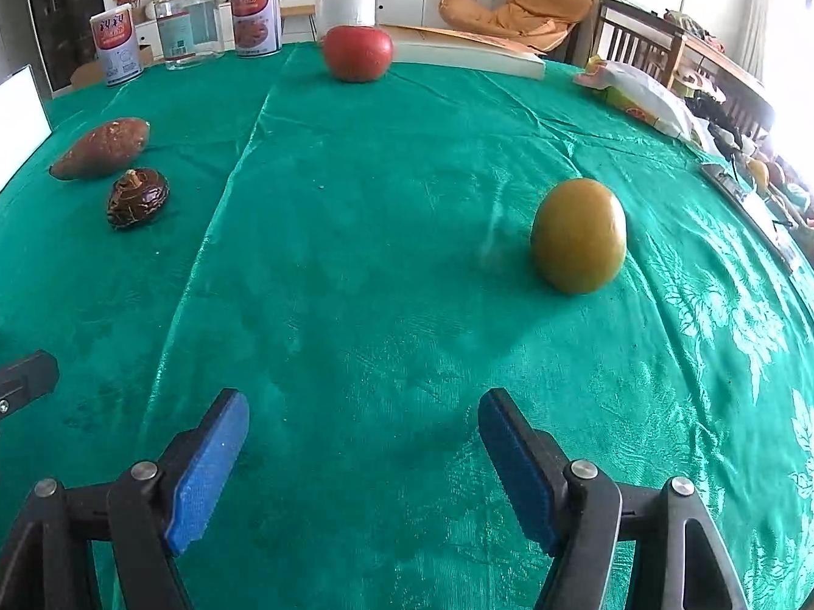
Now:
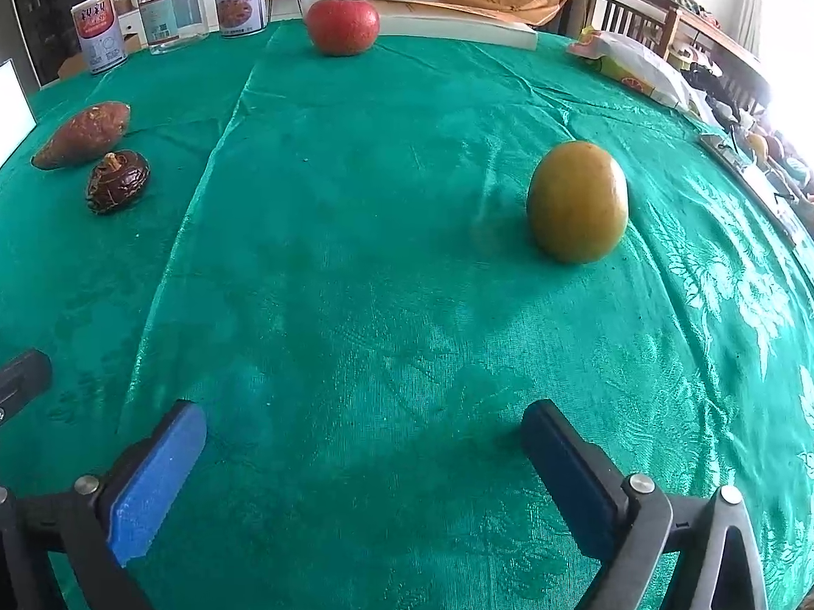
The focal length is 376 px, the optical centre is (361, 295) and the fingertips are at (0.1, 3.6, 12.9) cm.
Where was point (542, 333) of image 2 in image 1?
[543, 359]
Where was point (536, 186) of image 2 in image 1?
[540, 220]
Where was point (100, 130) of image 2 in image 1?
[120, 145]
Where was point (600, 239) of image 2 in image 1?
[599, 271]
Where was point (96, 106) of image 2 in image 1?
[116, 121]
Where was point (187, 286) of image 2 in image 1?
[207, 305]
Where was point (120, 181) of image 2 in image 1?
[141, 198]
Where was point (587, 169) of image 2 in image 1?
[588, 205]
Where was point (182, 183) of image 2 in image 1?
[200, 203]
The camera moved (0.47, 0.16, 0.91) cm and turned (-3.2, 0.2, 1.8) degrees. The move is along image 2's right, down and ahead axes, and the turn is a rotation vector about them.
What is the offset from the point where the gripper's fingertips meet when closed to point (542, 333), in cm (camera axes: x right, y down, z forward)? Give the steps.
Match in image 1: (543, 359)
Lens distortion: too large to triangulate
Depth by eye ≈ 12.9 cm
Right of the camera ≈ 6.8 cm
Down from the camera ≈ 1.4 cm
From the fingertips = (right, down, depth) - fingertips = (6.8, 1.4, 12.9) - (0.1, 3.6, 12.9) = (6.7, -2.2, 0.0) cm
Is that point where the fingertips would close? no
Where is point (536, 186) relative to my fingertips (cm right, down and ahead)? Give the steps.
Match in image 1: (540, 220)
Lens distortion: too large to triangulate
Depth by eye ≈ 14.0 cm
Right of the camera ≈ 7.3 cm
Down from the camera ≈ -4.6 cm
From the fingertips = (right, down, depth) - fingertips = (7.3, -4.6, 14.0) - (0.1, 3.6, 12.9) = (7.2, -8.2, 1.1) cm
Is that point where the fingertips would close? no
